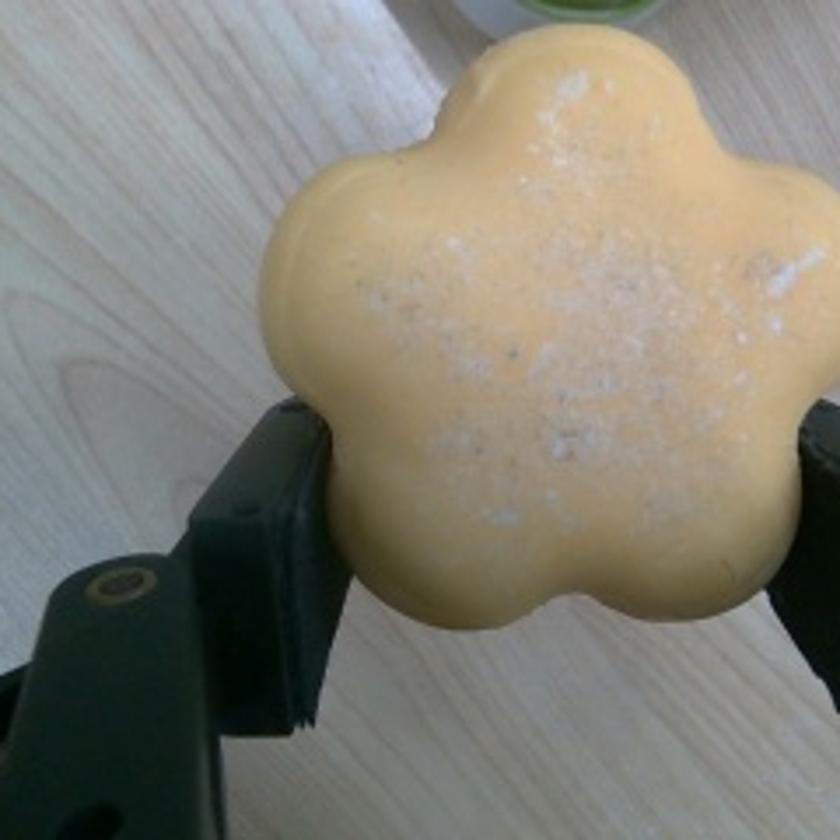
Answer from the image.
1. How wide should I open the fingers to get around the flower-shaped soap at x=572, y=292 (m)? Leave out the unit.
0.060
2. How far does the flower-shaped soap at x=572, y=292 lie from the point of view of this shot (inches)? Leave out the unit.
2.7
